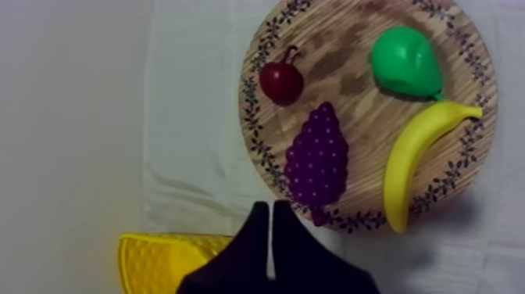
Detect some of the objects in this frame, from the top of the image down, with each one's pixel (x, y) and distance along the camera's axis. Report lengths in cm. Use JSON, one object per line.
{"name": "round wooden plate", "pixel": [335, 39], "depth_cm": 35.2}
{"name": "green toy pear", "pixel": [403, 60], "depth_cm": 25.8}
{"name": "red toy cherry", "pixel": [281, 81], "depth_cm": 35.0}
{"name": "yellow toy banana", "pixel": [441, 118], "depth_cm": 26.6}
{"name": "purple toy grapes", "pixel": [316, 170], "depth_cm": 32.0}
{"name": "yellow plastic basket", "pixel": [148, 263], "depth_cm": 48.7}

